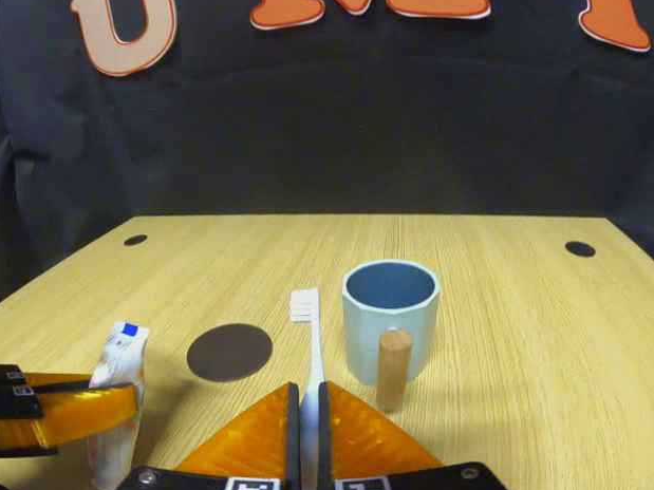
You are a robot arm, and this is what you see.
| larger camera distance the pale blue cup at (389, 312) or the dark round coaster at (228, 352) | the dark round coaster |
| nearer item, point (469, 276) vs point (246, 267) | point (469, 276) |
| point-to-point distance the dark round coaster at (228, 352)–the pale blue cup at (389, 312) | 6.6 inches |
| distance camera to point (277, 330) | 12.6 inches |
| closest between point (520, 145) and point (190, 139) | point (520, 145) |
